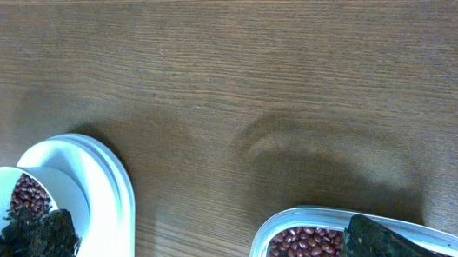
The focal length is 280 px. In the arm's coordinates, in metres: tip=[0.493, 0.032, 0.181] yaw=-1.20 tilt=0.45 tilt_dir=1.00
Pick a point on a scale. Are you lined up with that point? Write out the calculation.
Scale: at (71, 153)
Going straight down, the gripper lands at: (267, 147)
Gap right in the image ≈ -0.199 m
Gap up in the image ≈ -0.010 m
Image right, in the arm's axes = (cos(yaw), sin(yaw)) = (cos(-1.20), sin(-1.20)) = (0.362, -0.932)
Image up, in the arm's axes = (-sin(yaw), cos(yaw)) = (0.932, 0.362)
Move = gap right · image right + gap up · image up = -0.199 · (0.362, -0.932) + (-0.010) · (0.932, 0.362) = (-0.081, 0.182) m
Target = tip + move = (0.493, 0.032) + (-0.081, 0.182) = (0.412, 0.214) m
Distance to move = √((-0.081)² + 0.182²) = 0.199 m
Lined up (within 0.02 m)? 0.199 ≥ 0.02, so no
